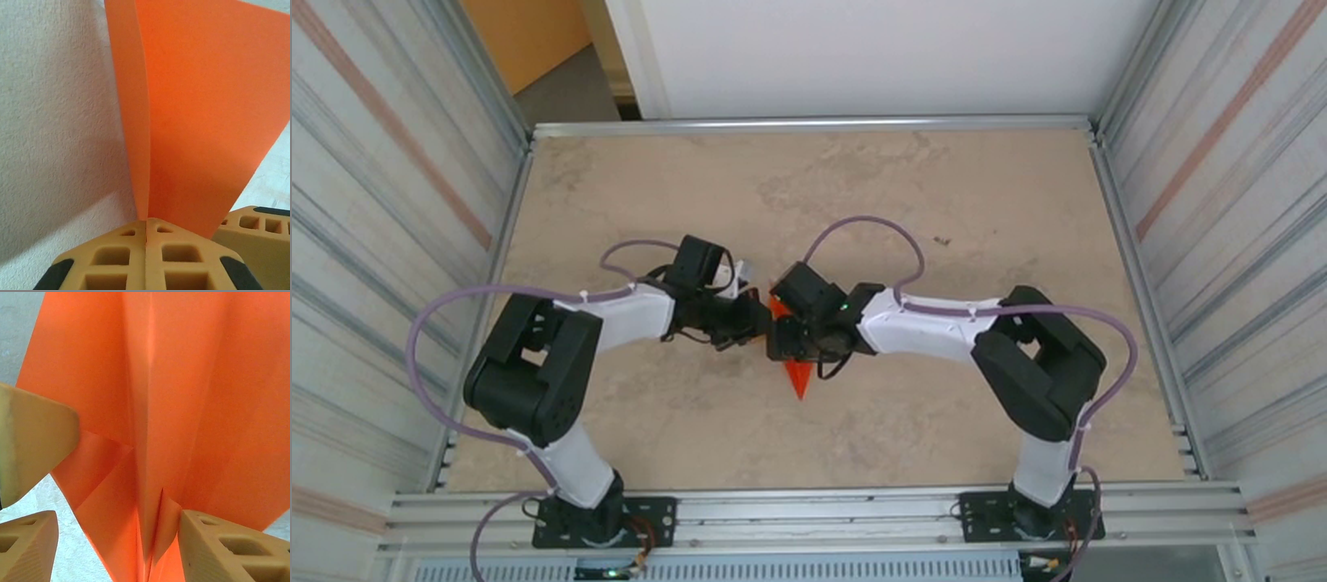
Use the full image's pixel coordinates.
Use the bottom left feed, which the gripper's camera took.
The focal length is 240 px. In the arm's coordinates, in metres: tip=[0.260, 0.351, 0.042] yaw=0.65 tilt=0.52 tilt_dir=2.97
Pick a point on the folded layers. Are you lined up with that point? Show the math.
Folded layers: at (197, 382)
Where the gripper would land: (138, 499)
Offset right in the picture ≈ 0.027 m
Offset up in the picture ≈ 0.055 m
Picture right, in the arm's axes = (cos(yaw), sin(yaw)) = (cos(0.65), sin(0.65)) = (0.796, 0.605)
Picture up, in the arm's axes = (-sin(yaw), cos(yaw)) = (-0.605, 0.796)
Move = offset right × picture right + offset up × picture up = 0.027 × (0.796, 0.605) + 0.055 × (-0.605, 0.796) = (-0.012, 0.060) m
New position = tip + move = (0.260, 0.351) + (-0.012, 0.060) = (0.248, 0.411) m
Length of the move = √((-0.012)² + 0.060²) = 0.061 m
Lined up (within 0.02 m)? 0.061 ≥ 0.02, so no
